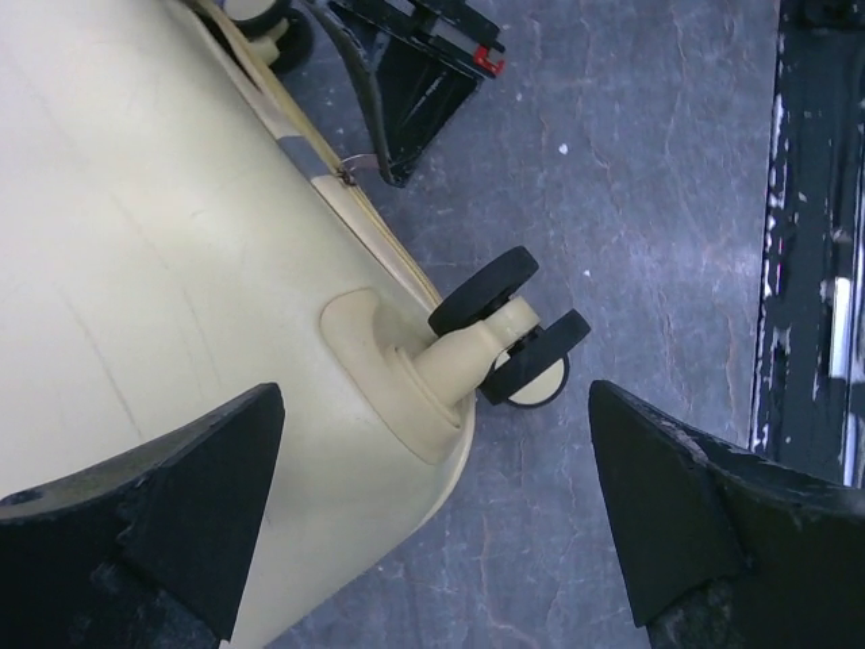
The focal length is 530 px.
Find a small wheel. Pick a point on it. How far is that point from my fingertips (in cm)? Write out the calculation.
Where the fingertips would meet: at (432, 391), depth ≈ 14.9 cm
Small wheel: at (491, 287), depth ≈ 21.4 cm
Ahead = object depth − fingertip depth = 21.4 − 14.9 = 6.5 cm
Right of the fingertips ≈ 2.3 cm
Down from the fingertips ≈ -3.4 cm
Total distance = √(ahead² + right² + down²) = √(6.5² + 2.3² + (-3.4)²) = 7.7 cm
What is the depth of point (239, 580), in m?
0.116
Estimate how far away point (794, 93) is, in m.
0.386
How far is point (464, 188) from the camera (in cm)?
41.4
